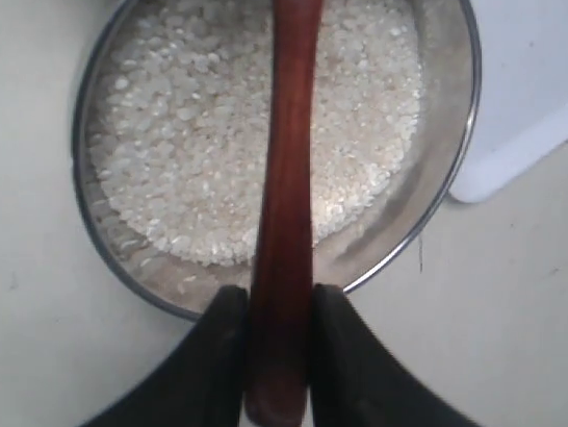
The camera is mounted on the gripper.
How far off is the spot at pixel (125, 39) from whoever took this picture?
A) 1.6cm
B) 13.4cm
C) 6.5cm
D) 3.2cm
B
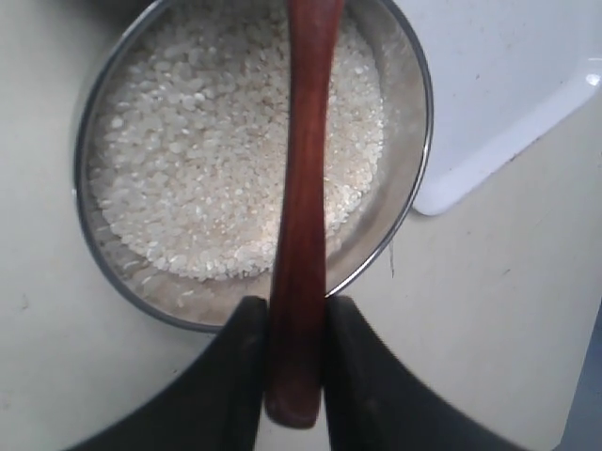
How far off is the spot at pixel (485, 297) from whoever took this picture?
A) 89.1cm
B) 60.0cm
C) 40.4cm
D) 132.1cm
C
